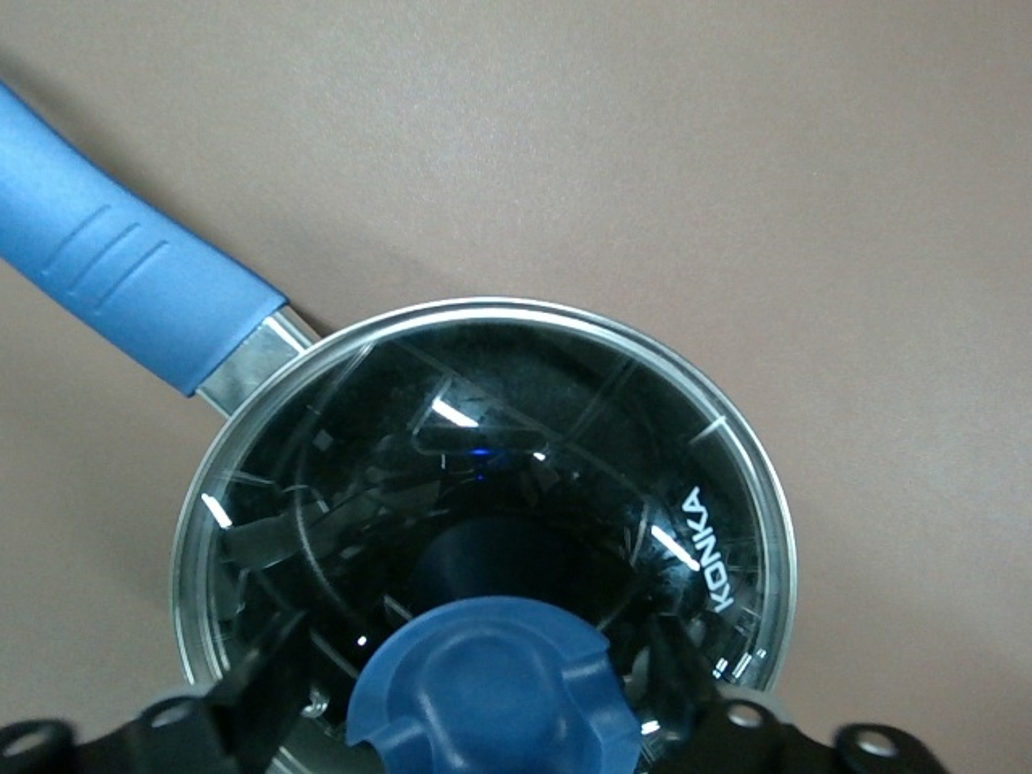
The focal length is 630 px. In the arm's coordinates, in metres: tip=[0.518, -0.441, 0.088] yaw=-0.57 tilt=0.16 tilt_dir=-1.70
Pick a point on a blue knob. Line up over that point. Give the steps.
Blue knob: at (495, 684)
Going straight down, the gripper lands at: (481, 630)
Offset right in the image ≈ 0.003 m
Offset up in the image ≈ 0.012 m, after correcting for the viewing angle (in raw pixels, the point is below the landing spot)
Image right, in the arm's axes = (cos(yaw), sin(yaw)) = (cos(-0.57), sin(-0.57)) = (0.842, -0.540)
Image up, in the arm's axes = (-sin(yaw), cos(yaw)) = (0.540, 0.842)
Move = offset right · image right + offset up · image up = 0.003 · (0.842, -0.540) + 0.012 · (0.540, 0.842) = (0.009, 0.008) m
Target = tip + move = (0.518, -0.441) + (0.009, 0.008) = (0.527, -0.433) m
Length of the move = √(0.009² + 0.008²) = 0.012 m
Lined up to begin with (within 0.02 m)? 0.012 < 0.02, so yes
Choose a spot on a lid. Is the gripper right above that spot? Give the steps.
Lid: at (460, 450)
Going straight down, the gripper lands at: (481, 630)
Offset right in the image ≈ -0.004 m
Offset up in the image ≈ 0.043 m
Image right, in the arm's axes = (cos(yaw), sin(yaw)) = (cos(-0.57), sin(-0.57)) = (0.842, -0.540)
Image up, in the arm's axes = (-sin(yaw), cos(yaw)) = (0.540, 0.842)
Move = offset right · image right + offset up · image up = -0.004 · (0.842, -0.540) + 0.043 · (0.540, 0.842) = (0.020, 0.038) m
Target = tip + move = (0.518, -0.441) + (0.020, 0.038) = (0.538, -0.403) m
Length of the move = √(0.020² + 0.038²) = 0.043 m
Lined up (within 0.02 m)? 0.043 ≥ 0.02, so no
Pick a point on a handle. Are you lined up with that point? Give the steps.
Handle: at (170, 299)
Going straight down, the gripper lands at: (481, 630)
Offset right in the image ≈ -0.075 m
Offset up in the image ≈ 0.087 m
Image right, in the arm's axes = (cos(yaw), sin(yaw)) = (cos(-0.57), sin(-0.57)) = (0.842, -0.540)
Image up, in the arm's axes = (-sin(yaw), cos(yaw)) = (0.540, 0.842)
Move = offset right · image right + offset up · image up = -0.075 · (0.842, -0.540) + 0.087 · (0.540, 0.842) = (-0.016, 0.114) m
Target = tip + move = (0.518, -0.441) + (-0.016, 0.114) = (0.502, -0.327) m
Length of the move = √((-0.016)² + 0.114²) = 0.115 m
Lined up (within 0.02 m)? 0.115 ≥ 0.02, so no
